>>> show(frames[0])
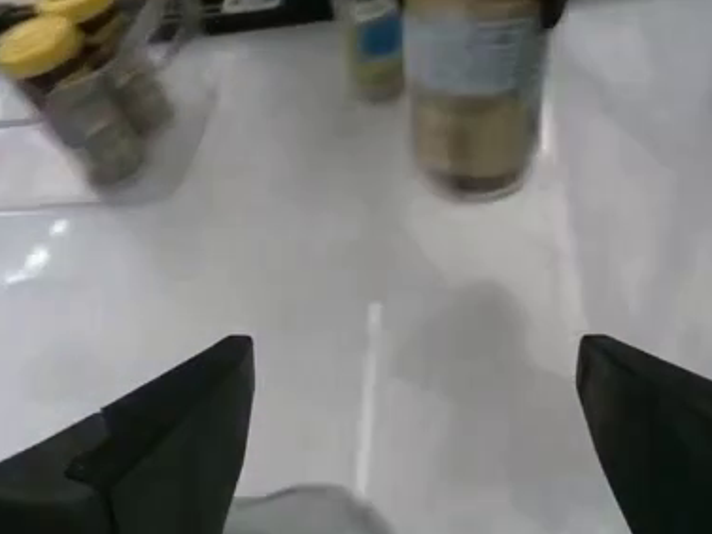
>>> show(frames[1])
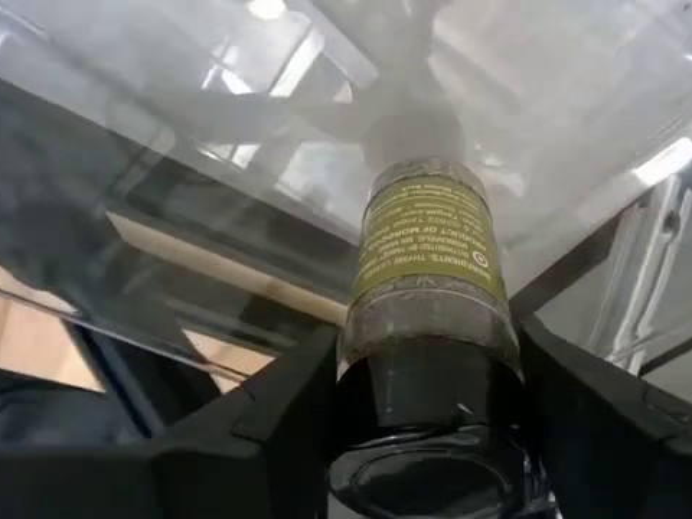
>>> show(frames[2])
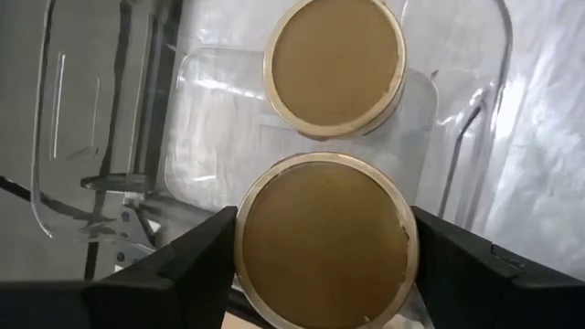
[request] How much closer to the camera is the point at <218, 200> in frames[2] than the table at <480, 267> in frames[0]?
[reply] 0.063 m.
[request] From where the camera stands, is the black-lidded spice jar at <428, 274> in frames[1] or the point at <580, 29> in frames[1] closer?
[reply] The black-lidded spice jar at <428, 274> in frames[1].
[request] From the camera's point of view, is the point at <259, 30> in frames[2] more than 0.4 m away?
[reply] No.
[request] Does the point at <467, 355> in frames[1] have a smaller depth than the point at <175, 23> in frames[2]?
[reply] Yes.
